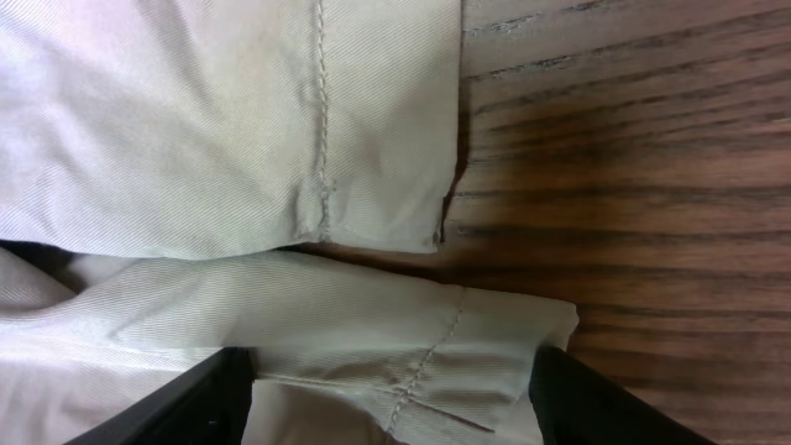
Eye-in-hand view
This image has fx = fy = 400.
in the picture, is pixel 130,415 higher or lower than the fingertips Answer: lower
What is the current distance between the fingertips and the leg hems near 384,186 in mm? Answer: 43 millimetres
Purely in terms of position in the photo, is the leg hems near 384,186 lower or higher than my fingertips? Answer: higher
